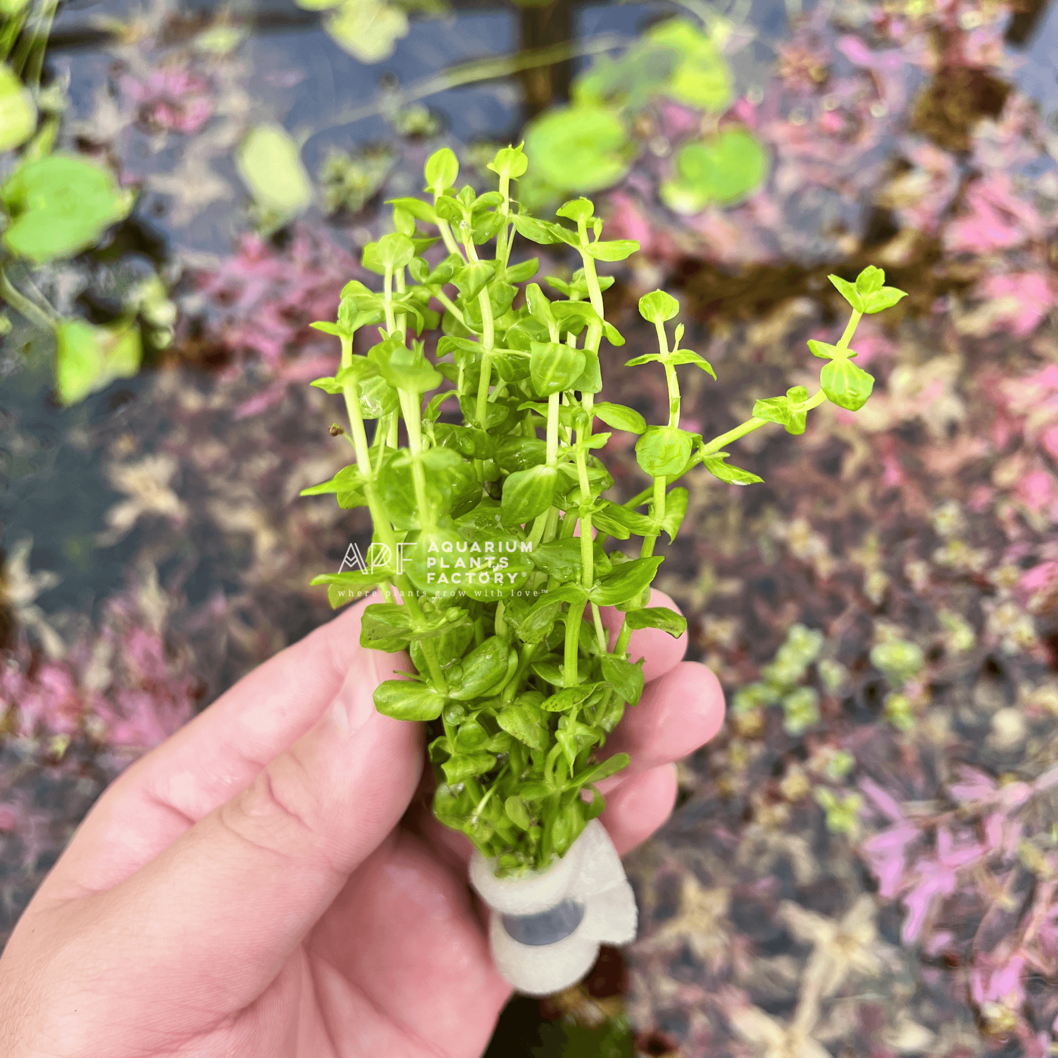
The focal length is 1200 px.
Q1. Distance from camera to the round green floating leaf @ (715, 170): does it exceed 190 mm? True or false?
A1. true

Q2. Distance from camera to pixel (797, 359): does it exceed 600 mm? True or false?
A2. false

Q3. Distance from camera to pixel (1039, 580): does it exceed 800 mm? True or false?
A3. false

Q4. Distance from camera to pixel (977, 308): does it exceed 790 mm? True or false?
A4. false

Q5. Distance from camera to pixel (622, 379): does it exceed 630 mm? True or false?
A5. false

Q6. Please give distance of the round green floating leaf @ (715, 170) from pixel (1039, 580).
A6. about 6.2 in

